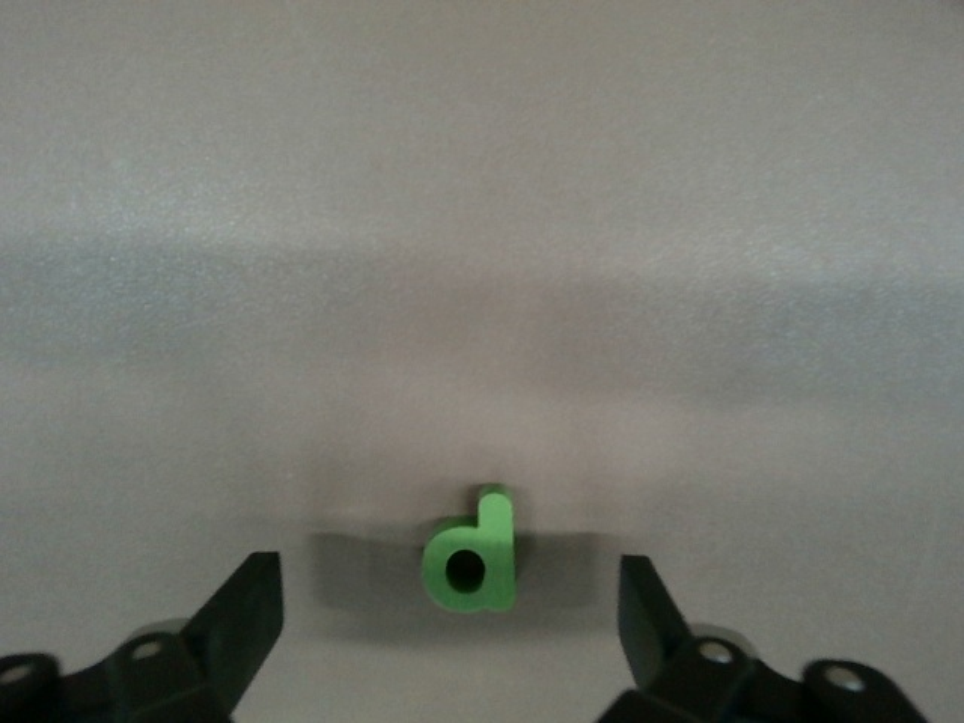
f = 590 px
Where does the small green letter at (470, 556) lie vertically with respect to the gripper's line of approach, according to the wrist camera?
up 12 mm

Estimate how far the small green letter at (470, 556) sits to the left or right of the gripper tips.
right 6 mm

